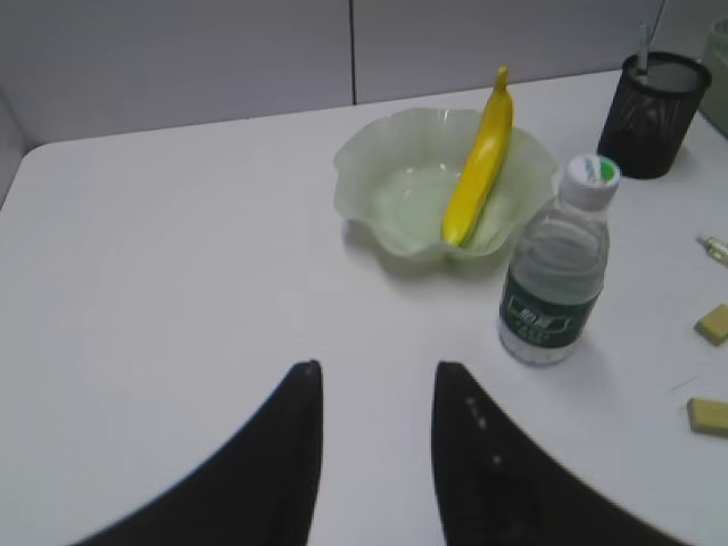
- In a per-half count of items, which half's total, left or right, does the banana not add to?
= left
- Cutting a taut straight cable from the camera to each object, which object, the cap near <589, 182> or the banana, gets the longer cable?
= the banana
